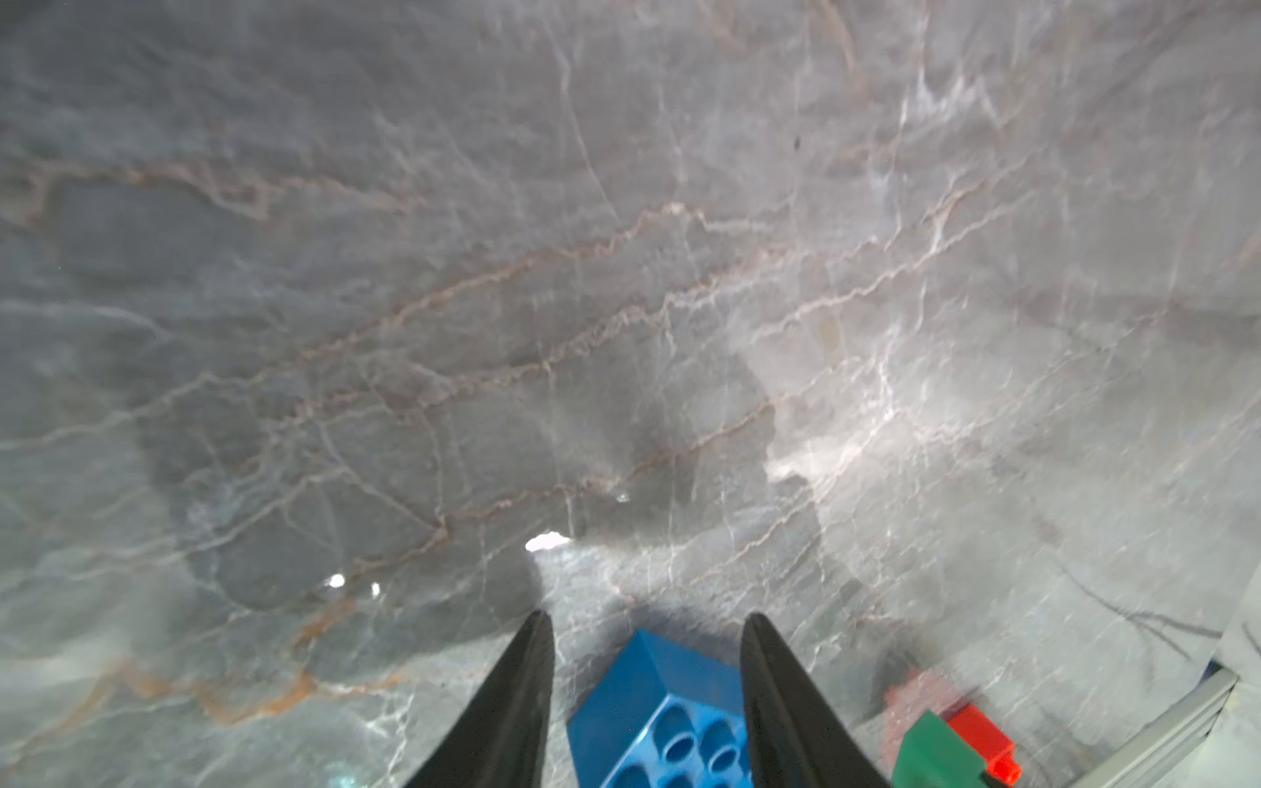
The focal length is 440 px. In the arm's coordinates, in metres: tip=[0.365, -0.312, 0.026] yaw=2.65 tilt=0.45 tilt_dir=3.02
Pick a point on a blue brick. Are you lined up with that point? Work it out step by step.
Blue brick: pixel (659, 723)
Where the gripper would land: (617, 593)
Offset right in the image: about 0.002 m
Offset up in the image: about -0.021 m
Image right, in the arm's axes = (cos(yaw), sin(yaw)) = (cos(2.65), sin(2.65)) = (-0.882, 0.472)
Image up, in the arm's axes = (-sin(yaw), cos(yaw)) = (-0.472, -0.882)
Move = offset right * image right + offset up * image up = 0.002 * (-0.882, 0.472) + (-0.021) * (-0.472, -0.882) = (0.008, 0.019) m
Goal = tip + move = (0.365, -0.312) + (0.008, 0.019) = (0.373, -0.293) m
Length of the move = sqrt(0.008^2 + 0.019^2) = 0.021 m
Lined up (within 0.02 m)? 0.021 >= 0.02, so no
